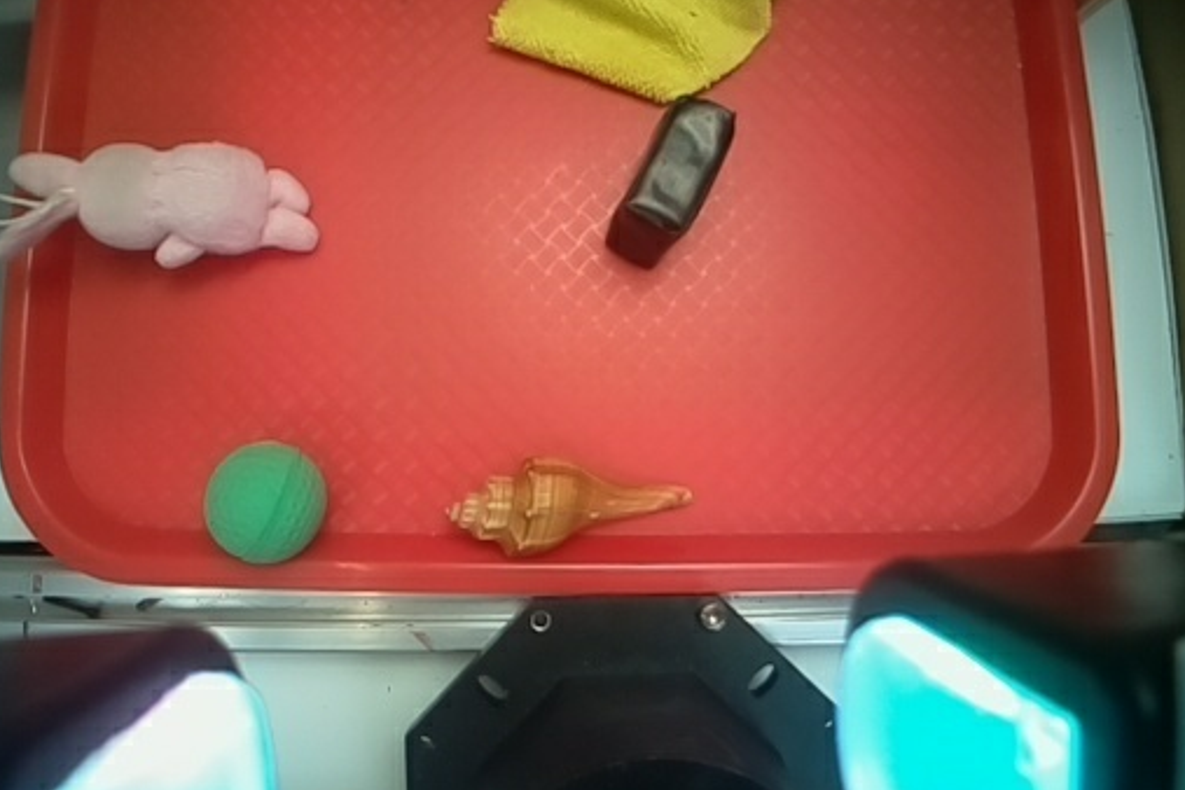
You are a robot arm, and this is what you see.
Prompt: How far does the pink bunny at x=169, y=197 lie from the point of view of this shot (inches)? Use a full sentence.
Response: Relative to the camera, the pink bunny at x=169, y=197 sits at a depth of 9.9 in.

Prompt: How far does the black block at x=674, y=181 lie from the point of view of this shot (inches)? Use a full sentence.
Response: Relative to the camera, the black block at x=674, y=181 sits at a depth of 10.1 in.

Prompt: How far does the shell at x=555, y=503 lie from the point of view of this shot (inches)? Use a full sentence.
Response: Relative to the camera, the shell at x=555, y=503 sits at a depth of 10.1 in.

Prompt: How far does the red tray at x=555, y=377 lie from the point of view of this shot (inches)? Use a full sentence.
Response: Relative to the camera, the red tray at x=555, y=377 sits at a depth of 11.2 in.

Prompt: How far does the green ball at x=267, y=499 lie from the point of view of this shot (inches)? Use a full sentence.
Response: Relative to the camera, the green ball at x=267, y=499 sits at a depth of 9.8 in.

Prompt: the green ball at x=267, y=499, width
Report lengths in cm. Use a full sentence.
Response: The green ball at x=267, y=499 measures 4.0 cm across.

